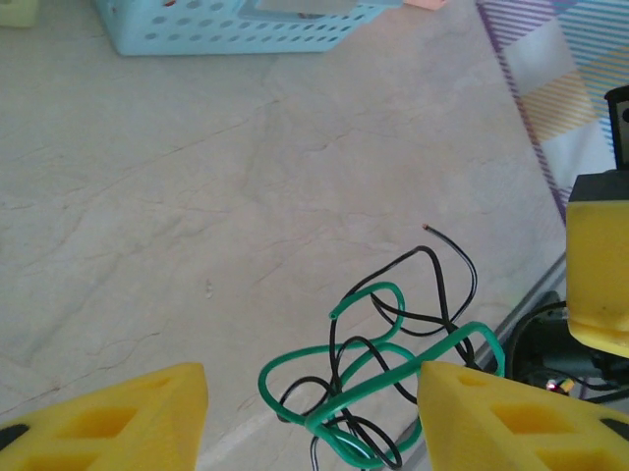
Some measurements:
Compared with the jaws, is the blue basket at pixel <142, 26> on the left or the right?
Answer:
My answer: left.
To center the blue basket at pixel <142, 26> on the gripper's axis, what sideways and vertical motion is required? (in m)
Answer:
Shift 0.092m to the left and 0.084m up.
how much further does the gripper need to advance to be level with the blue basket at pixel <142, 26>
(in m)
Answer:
Looks like 0.174m.
